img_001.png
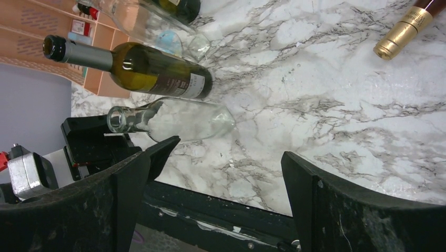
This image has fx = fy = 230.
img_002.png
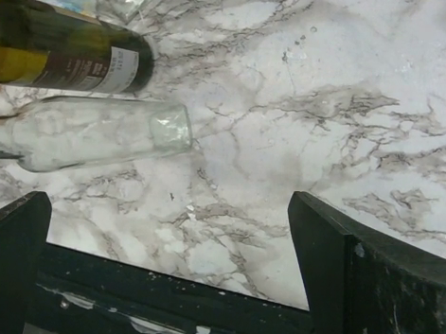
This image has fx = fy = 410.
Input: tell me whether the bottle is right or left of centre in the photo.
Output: left
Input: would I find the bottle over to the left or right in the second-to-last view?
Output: right
